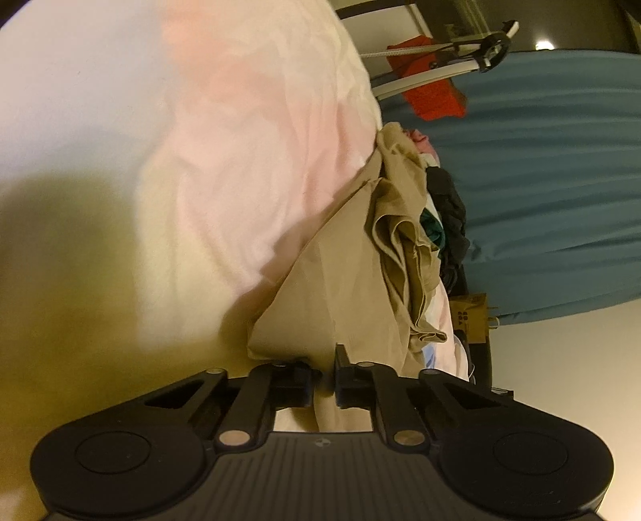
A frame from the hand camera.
**what depth is point column 286, row 219 at
In cm, please.**
19.3 cm.

**what depth is point column 122, row 289 at
In cm, please.**
9.4 cm.

**what depth is point column 539, row 375 at
In cm, please.**
151.9 cm.

**what depth is point column 509, row 386 at
In cm, please.**
158.8 cm.

**what depth is point column 416, row 81 at
In cm, please.**
75.2 cm.

**what depth is point column 166, row 59 at
In cm, please.**
11.2 cm.

**What is the Euclidean distance between point column 416, row 81 and point column 286, row 219? In cm, please.**
86.6 cm.

